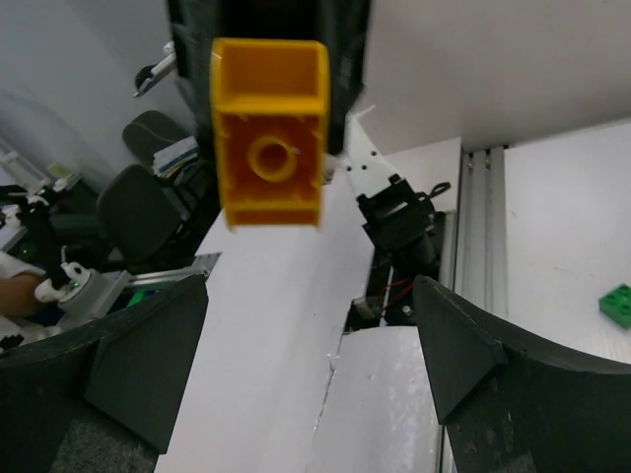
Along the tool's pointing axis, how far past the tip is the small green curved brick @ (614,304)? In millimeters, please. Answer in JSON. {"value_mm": 114}
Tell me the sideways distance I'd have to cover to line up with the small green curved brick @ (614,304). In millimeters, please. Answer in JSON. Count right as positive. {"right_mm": 298}
